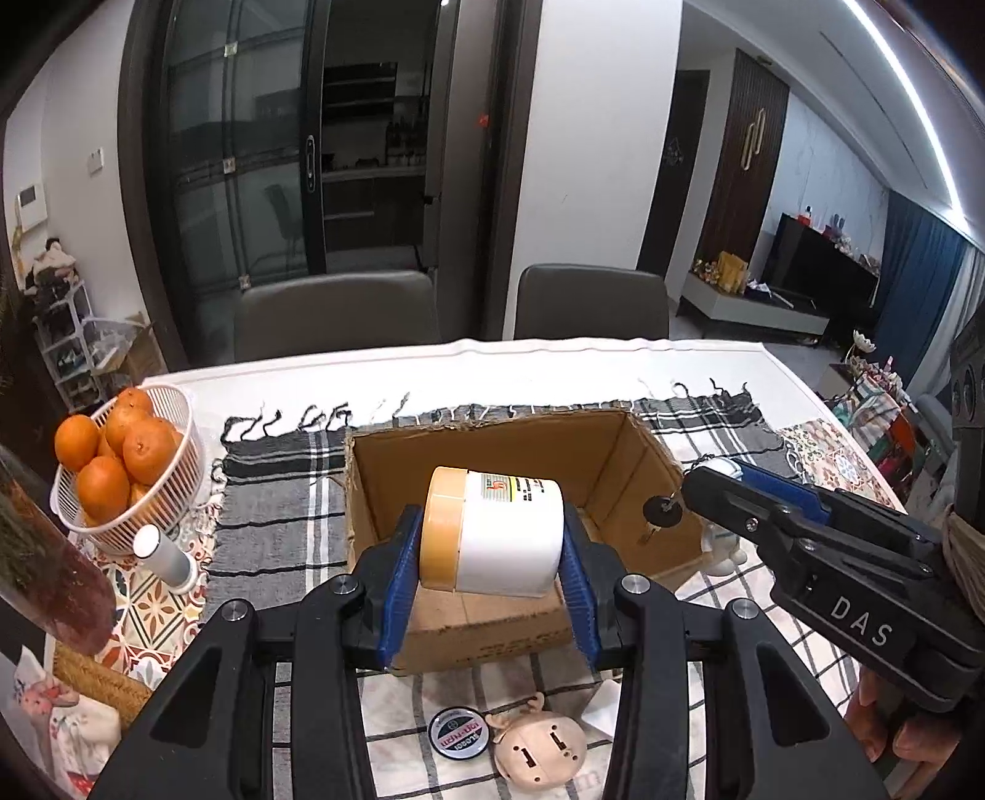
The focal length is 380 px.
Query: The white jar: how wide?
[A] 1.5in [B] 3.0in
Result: A
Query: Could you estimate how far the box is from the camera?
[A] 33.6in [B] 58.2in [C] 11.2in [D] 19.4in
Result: C
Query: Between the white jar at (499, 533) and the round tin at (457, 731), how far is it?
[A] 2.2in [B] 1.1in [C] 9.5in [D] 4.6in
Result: C
